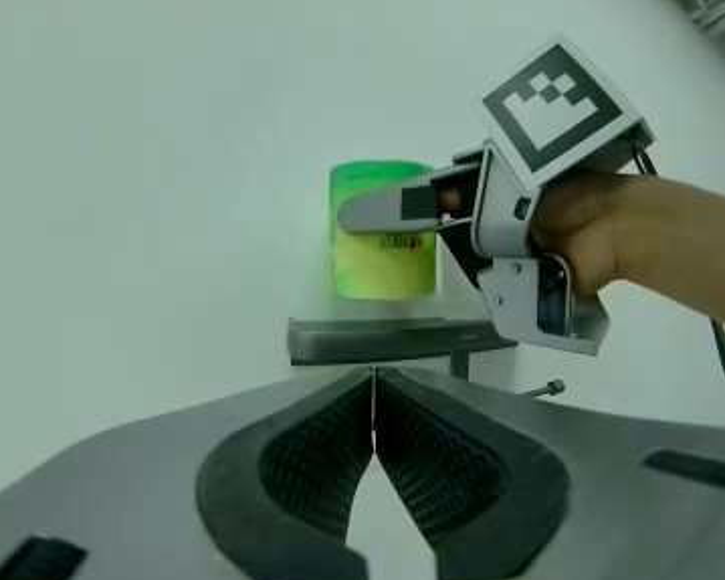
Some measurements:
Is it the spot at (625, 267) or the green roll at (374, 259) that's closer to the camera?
The nearer one is the spot at (625, 267).
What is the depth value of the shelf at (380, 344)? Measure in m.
The depth is 0.233 meters.
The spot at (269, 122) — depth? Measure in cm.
Close to 29.4 centimeters.
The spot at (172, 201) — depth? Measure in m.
Somewhere near 0.276 meters.
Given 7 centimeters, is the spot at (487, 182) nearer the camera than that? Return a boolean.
False
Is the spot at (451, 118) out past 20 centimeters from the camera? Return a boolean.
True
